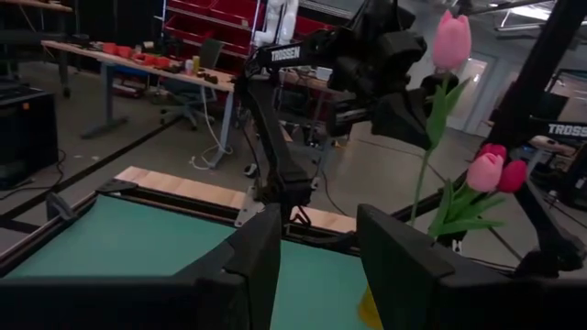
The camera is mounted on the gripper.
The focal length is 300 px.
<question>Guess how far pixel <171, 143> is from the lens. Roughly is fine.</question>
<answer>10 ft.</answer>
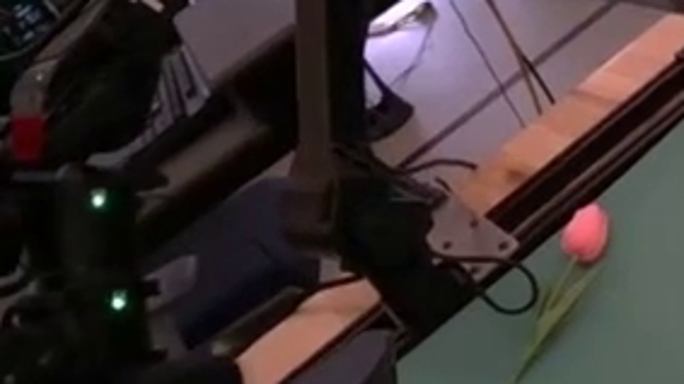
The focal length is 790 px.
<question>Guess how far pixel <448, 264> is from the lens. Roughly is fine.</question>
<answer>2 ft.</answer>
